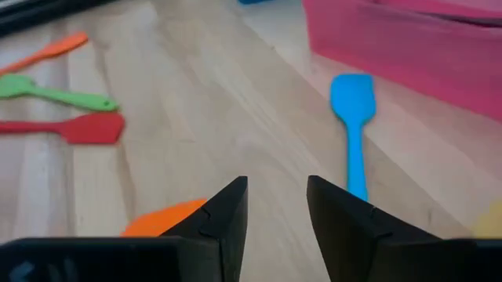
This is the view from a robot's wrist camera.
- Going straight to the green spatula located at 18,85 from the blue spatula located at 353,96, does the wrist move toward the image's right or left side?
- Left
- With respect to the green spatula located at 18,85, does a rightward slide of the gripper in the camera image move it away from it or toward it?
- Away from it
- If a robot sorting these two by position mixed up its rule and ordered them left-to-right instead of right-to-left, which comes first, the blue spatula located at 353,96 or the red spatula located at 95,128?
- The red spatula
- In the camera image, with column numbers increasing leftward, does the red spatula located at 95,128 have a larger or smaller column number than the gripper?
- Larger
- With a depth crop keeping only points closer than some threshold, which of the blue spatula located at 353,96 or the orange spatula located at 68,43 could be kept while the other is removed?
- The blue spatula
